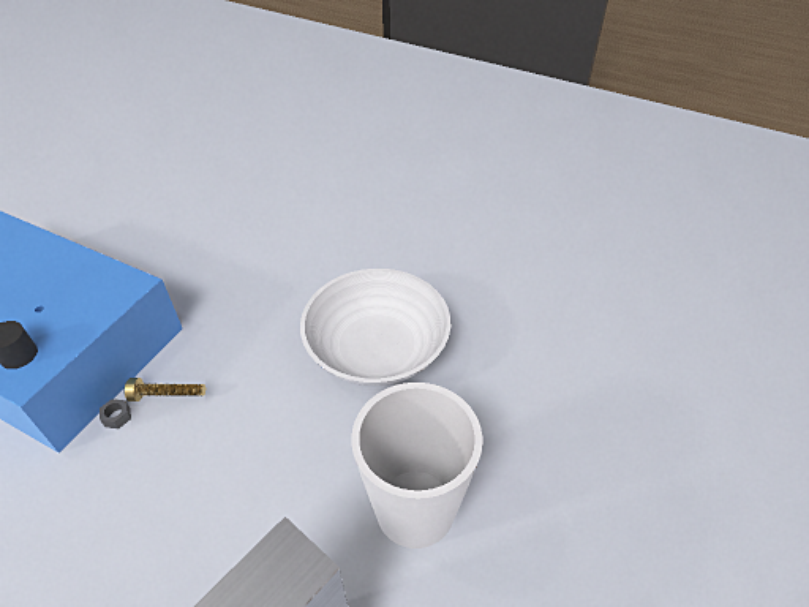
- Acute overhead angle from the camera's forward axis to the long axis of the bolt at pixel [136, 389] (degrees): 89°
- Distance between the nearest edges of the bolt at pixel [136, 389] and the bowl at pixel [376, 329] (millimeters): 69 millimeters
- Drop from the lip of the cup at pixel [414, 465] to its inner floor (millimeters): 73 millimeters
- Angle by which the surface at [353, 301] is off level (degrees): 46°
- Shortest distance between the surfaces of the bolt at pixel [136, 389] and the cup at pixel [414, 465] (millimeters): 130 millimeters
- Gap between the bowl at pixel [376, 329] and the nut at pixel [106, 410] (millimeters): 117 millimeters
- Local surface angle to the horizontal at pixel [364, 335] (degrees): 0°
